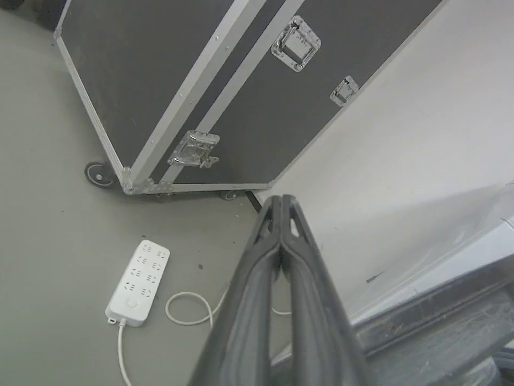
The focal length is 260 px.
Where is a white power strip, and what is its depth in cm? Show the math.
Pixel: (137, 283)
Edges: (121, 276), (156, 292)
Apparent size = sqrt((156 - 121)^2 + (292 - 276)^2) = 38 px
Physical size: about 9.9 cm
Depth = focal length * physical size / apparent size = 260 * 9.9 / 38 = 67.7 cm
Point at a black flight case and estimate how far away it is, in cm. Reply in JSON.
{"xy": [201, 80], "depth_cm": 66.6}
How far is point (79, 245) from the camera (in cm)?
69.8
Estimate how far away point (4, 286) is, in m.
0.528
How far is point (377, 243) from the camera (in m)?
1.062
